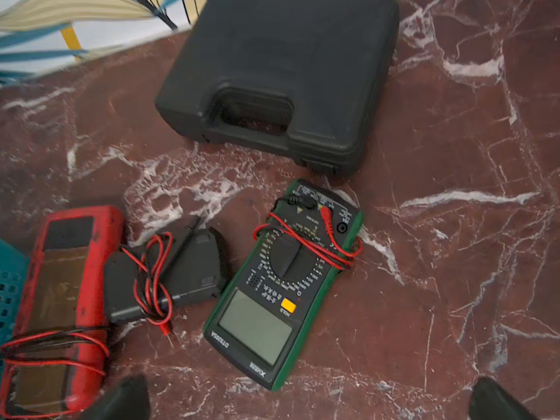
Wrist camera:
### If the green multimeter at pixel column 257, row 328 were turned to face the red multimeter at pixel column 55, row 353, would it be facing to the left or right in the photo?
left

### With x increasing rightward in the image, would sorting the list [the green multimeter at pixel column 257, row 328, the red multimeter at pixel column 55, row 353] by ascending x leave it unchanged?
no

